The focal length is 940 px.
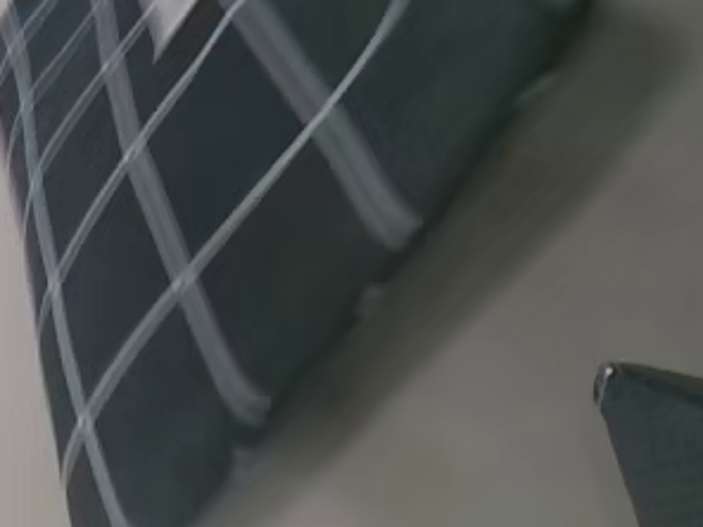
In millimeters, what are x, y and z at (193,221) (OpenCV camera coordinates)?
(-29, -7, 169)

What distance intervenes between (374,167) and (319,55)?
0.028 m

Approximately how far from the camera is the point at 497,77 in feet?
0.402

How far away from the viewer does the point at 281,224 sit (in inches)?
5.91

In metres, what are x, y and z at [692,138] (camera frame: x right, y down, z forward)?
(0.038, -0.014, 0.114)

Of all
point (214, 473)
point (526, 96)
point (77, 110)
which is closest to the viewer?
point (526, 96)

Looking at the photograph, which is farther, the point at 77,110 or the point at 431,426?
the point at 77,110

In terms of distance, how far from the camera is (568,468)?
4.39 inches

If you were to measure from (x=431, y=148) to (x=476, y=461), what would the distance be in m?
0.042

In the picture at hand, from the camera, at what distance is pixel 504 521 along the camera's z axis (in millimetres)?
116

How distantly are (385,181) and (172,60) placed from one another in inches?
3.10

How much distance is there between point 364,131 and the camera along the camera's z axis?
5.53 inches

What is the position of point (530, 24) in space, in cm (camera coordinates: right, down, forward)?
(2.1, -2.8, 12.0)

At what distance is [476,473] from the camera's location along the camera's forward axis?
122 mm

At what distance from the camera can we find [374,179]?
0.137 meters

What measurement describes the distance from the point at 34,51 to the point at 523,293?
0.195 m

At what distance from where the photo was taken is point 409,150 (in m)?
0.132

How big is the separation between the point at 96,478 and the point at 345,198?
0.074 metres

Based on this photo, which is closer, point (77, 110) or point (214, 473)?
point (214, 473)

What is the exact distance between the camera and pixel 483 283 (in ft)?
0.432

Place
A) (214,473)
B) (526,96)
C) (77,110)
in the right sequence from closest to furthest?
(526,96), (214,473), (77,110)

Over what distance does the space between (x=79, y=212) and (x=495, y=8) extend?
11.4 cm
